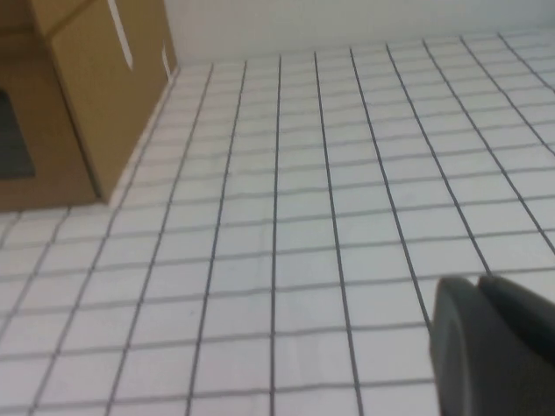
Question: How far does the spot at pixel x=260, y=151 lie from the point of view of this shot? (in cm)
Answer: 52.4 centimeters

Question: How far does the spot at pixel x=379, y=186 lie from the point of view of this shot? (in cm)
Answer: 44.5 centimeters

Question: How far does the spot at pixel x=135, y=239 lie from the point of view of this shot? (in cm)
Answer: 42.9 centimeters

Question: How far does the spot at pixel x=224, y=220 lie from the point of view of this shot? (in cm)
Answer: 43.4 centimeters

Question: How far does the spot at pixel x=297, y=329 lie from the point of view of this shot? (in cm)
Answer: 32.8 centimeters

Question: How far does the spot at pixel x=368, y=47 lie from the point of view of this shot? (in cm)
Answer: 73.8 centimeters

